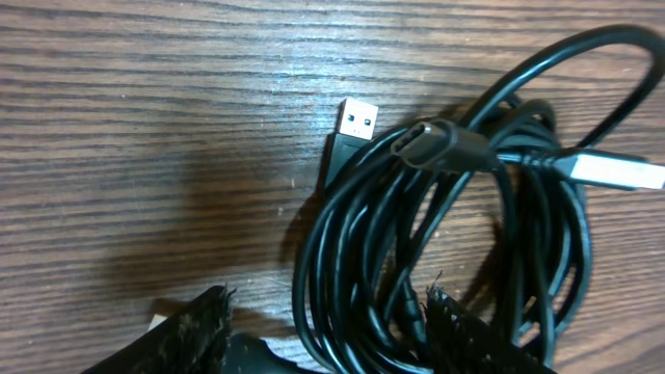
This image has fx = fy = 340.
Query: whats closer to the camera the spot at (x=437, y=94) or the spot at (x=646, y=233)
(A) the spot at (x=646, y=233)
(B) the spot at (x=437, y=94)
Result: B
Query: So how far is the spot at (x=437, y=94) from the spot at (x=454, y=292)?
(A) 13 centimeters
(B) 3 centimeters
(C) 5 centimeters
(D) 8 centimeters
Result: D
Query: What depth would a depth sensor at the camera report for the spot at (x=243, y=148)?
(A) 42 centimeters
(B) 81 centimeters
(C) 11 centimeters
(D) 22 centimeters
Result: C
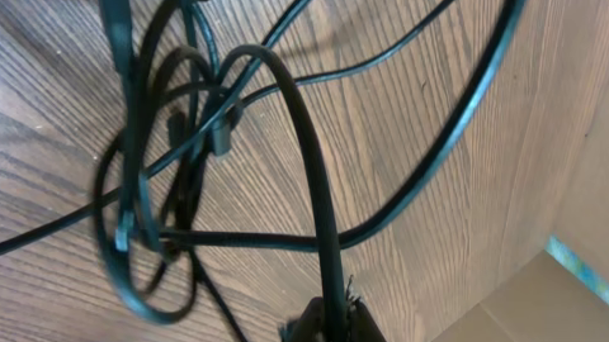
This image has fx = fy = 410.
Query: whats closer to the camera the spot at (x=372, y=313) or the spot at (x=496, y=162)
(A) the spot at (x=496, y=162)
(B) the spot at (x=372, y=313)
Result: A
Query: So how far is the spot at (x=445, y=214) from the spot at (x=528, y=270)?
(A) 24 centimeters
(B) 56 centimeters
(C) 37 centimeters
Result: B
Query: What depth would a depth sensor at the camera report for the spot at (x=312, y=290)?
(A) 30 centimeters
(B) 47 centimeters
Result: B
